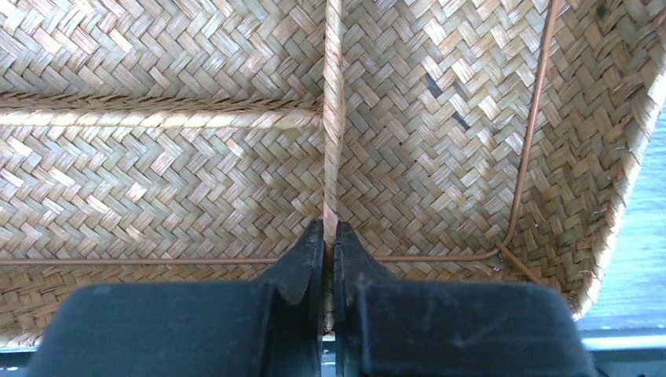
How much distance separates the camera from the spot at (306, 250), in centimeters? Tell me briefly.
Roughly 10.7 cm.
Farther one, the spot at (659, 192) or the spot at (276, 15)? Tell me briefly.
the spot at (659, 192)
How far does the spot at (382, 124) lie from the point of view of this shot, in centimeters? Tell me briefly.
Around 15.8 cm.
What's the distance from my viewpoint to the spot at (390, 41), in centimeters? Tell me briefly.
Roughly 14.6 cm.
